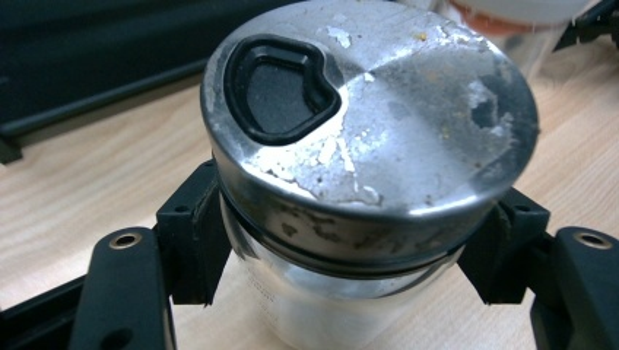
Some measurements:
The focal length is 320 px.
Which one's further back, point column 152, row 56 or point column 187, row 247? I think point column 152, row 56.
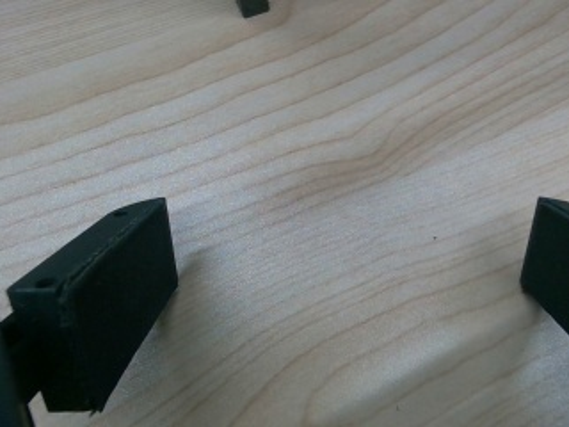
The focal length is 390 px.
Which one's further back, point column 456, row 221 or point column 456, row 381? I think point column 456, row 221.
